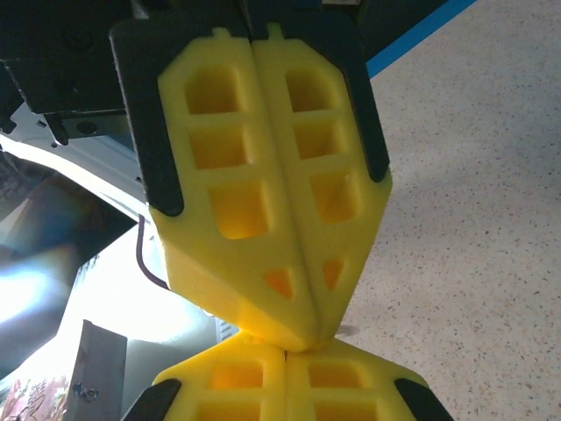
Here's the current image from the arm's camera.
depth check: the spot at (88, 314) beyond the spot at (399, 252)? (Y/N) Y.
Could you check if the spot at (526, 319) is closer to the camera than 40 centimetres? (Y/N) Y.
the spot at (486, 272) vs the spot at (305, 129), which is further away The spot at (486, 272).
